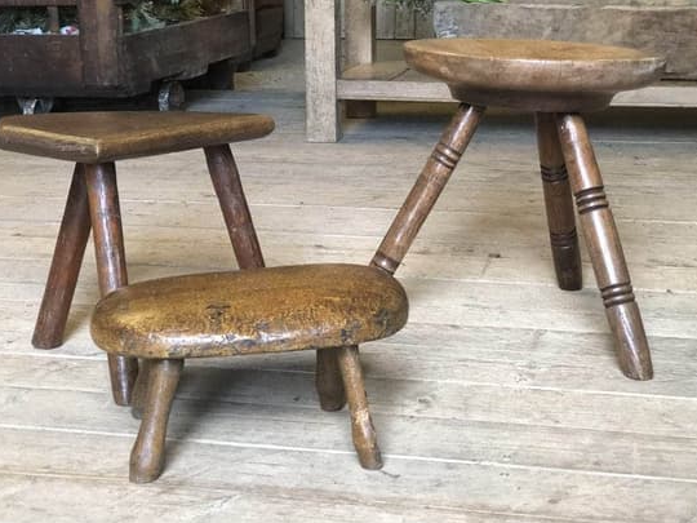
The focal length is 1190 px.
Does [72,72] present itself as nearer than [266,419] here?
No

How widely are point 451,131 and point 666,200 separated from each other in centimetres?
109

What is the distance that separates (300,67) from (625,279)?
138 inches

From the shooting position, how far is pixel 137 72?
3.42 metres

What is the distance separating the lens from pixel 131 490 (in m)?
1.29

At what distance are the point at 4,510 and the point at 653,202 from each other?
178cm

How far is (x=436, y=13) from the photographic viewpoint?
3251mm

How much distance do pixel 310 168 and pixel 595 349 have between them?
141 centimetres

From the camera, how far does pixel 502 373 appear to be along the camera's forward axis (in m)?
1.65

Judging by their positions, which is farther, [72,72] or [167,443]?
[72,72]

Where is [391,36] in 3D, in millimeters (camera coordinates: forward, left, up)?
(6175, -225, 1166)

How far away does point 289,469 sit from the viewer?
1348 millimetres

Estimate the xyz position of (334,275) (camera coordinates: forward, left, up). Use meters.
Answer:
(1.39, 0.02, -0.02)

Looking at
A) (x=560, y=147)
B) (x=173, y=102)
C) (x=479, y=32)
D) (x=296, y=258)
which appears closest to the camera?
(x=560, y=147)

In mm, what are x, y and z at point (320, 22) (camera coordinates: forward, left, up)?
(3245, 76, 652)

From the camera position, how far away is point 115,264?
5.00 feet

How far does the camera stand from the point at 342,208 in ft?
8.51

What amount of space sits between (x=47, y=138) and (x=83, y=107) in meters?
2.60

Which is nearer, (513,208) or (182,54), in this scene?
(513,208)

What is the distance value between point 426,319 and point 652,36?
1.55m

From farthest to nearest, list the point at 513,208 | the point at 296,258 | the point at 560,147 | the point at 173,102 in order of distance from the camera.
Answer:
the point at 173,102 > the point at 513,208 > the point at 296,258 > the point at 560,147

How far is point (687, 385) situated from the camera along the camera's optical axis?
1606 millimetres

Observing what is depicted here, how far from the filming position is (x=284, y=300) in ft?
4.30
